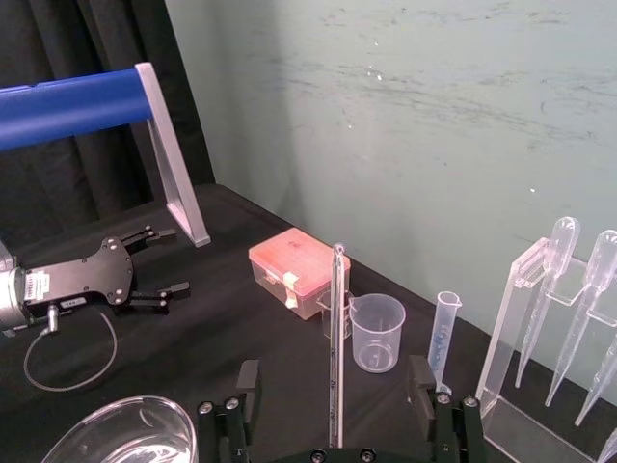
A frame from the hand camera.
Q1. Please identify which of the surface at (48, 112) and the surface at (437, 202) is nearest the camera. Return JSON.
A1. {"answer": "surface at (48, 112)"}

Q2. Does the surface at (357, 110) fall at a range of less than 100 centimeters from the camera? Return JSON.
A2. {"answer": true}

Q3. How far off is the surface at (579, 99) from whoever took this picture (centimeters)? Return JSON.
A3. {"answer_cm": 49.3}

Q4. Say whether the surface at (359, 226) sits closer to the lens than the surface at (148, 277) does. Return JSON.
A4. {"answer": false}

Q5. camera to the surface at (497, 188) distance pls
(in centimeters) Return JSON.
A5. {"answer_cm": 63.3}

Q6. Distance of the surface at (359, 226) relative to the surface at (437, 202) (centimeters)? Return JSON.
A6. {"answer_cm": 26.5}

